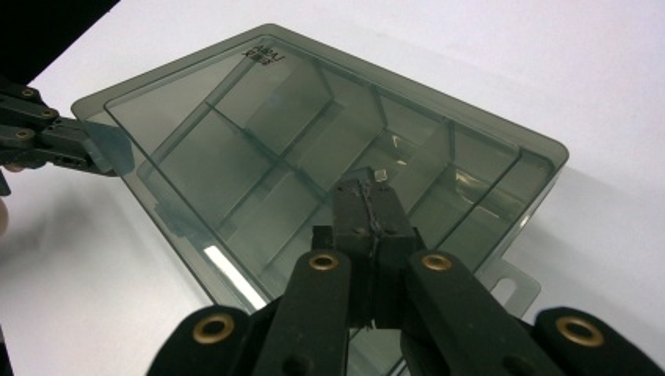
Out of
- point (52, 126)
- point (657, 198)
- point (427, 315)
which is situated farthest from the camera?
point (52, 126)

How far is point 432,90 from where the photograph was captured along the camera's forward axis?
17.0 cm

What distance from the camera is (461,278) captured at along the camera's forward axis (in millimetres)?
66

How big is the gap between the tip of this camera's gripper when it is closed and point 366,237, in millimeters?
33

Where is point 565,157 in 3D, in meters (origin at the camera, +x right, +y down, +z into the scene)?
(0.093, -0.012, 0.134)

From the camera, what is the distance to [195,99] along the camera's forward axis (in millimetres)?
209

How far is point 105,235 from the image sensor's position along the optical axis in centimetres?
26.2

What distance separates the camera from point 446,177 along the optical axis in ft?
0.623

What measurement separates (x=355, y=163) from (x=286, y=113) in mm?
56

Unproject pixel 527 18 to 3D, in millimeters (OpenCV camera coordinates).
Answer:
(127, -110, 220)

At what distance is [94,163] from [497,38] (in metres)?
0.256

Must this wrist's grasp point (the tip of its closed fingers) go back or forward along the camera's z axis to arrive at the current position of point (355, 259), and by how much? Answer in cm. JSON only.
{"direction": "back", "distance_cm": 3.3}

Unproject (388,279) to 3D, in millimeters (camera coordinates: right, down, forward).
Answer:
(13, 22, 80)

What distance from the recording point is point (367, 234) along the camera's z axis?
0.262 feet

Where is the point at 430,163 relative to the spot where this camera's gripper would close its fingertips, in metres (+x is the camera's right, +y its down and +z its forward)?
(0.042, -0.019, 0.063)

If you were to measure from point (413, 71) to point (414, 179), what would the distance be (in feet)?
0.315

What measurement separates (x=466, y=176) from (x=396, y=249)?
4.89 inches

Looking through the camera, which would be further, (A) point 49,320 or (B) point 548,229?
(A) point 49,320

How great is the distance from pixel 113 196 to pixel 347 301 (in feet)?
0.935

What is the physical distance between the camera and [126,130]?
19.9 centimetres

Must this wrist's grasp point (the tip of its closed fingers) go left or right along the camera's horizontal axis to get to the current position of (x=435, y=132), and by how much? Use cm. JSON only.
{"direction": "right", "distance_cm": 3.9}

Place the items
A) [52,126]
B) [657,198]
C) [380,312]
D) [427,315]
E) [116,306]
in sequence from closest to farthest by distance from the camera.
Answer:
[427,315]
[380,312]
[657,198]
[52,126]
[116,306]

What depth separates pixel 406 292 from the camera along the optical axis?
7.6cm

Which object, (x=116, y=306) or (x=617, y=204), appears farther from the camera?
(x=116, y=306)

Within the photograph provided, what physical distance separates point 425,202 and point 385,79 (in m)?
0.070

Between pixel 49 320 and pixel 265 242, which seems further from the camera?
pixel 49 320

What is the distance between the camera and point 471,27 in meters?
0.232
